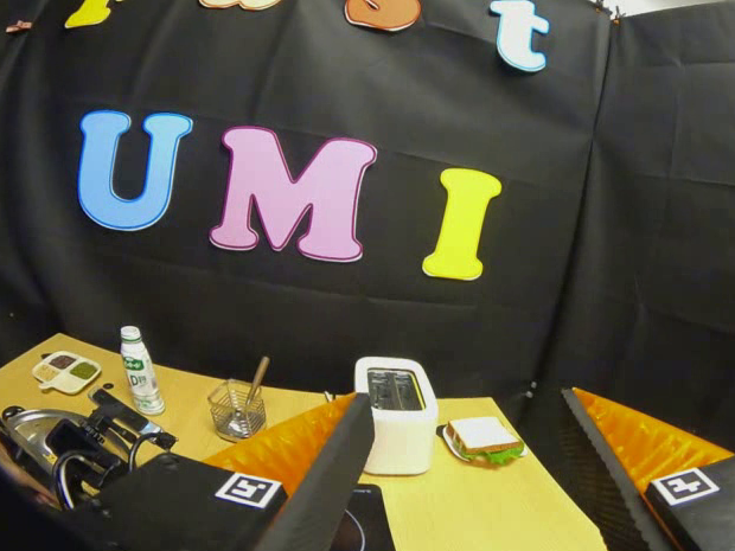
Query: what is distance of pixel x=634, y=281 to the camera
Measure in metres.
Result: 0.848
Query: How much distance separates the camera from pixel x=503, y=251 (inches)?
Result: 38.8
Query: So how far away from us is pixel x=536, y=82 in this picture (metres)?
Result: 0.906
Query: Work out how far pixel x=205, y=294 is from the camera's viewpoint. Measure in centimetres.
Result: 92.3
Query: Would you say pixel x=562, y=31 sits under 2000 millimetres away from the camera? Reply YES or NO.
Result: YES
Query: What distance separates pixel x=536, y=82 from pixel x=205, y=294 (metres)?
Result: 1.144
